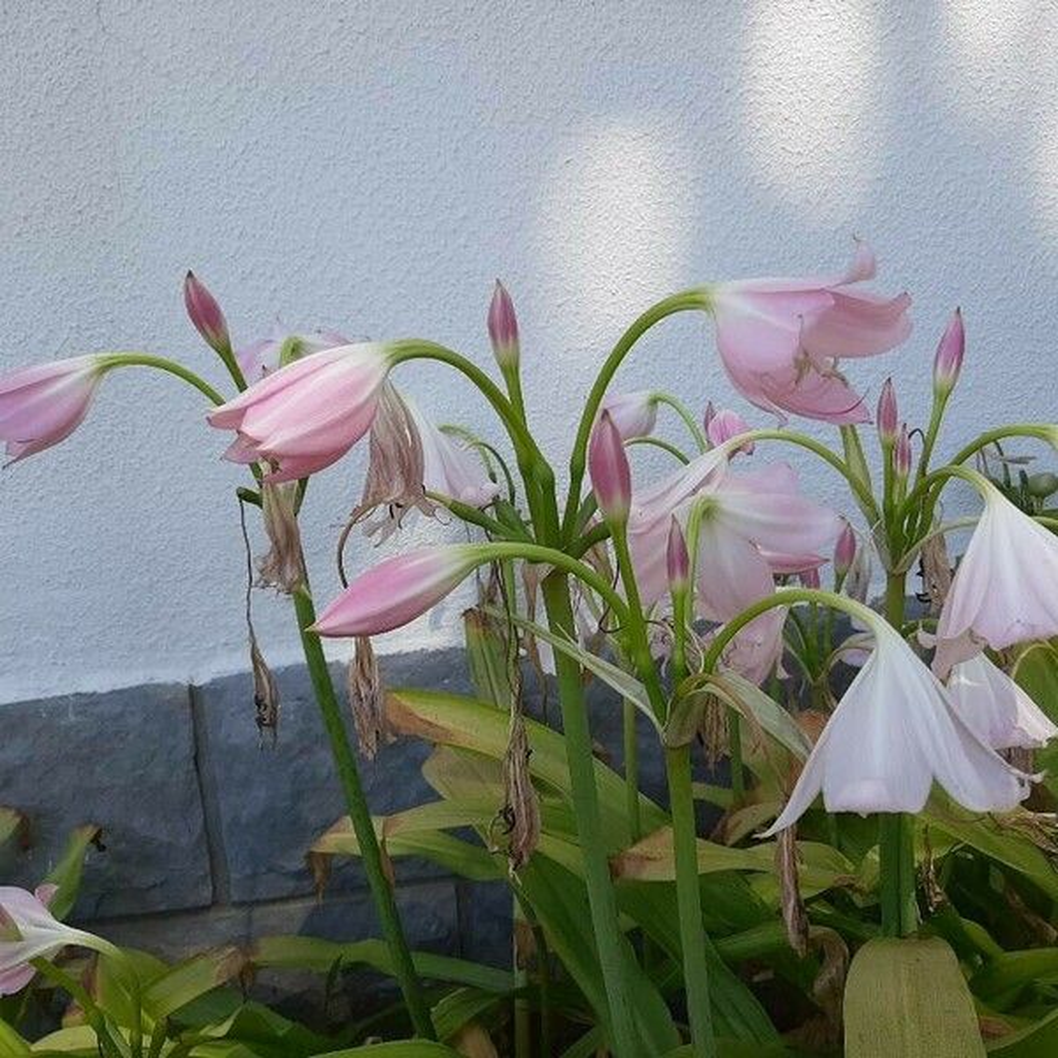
Is the drooping flower at pixel (898, 745)'s width under 0.2 ft?
Answer: No.
How far from the curved stem at pixel (360, 817) is the drooping flower at pixel (898, 745)?
Answer: Roughly 1.6 ft.
Figure out whether the drooping flower at pixel (898, 745) or the curved stem at pixel (360, 817) is nearer the camera.
Answer: The drooping flower.
Who's farther from the camera here, the green leaf at pixel (492, 743) or the thick green stalk at pixel (589, 824)?
Answer: The green leaf.
